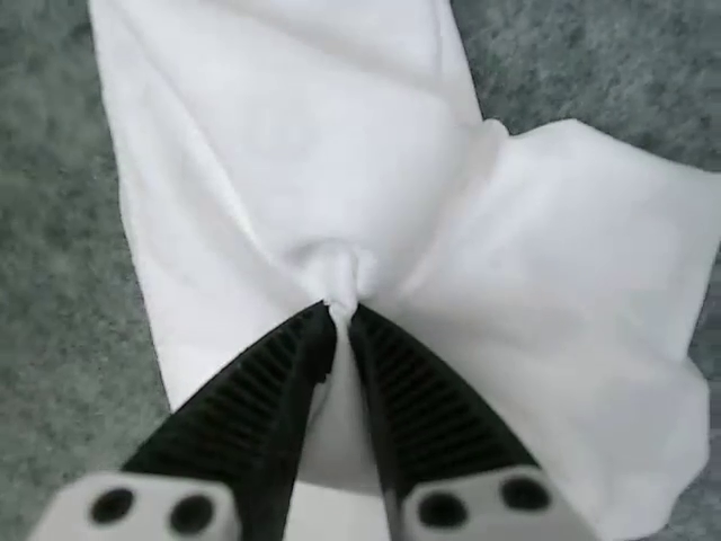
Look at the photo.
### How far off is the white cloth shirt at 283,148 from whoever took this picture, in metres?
0.13 m

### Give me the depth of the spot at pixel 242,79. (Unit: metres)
0.12 m

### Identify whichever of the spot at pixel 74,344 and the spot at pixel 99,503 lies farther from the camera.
the spot at pixel 74,344

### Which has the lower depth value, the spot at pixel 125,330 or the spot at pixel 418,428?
the spot at pixel 418,428

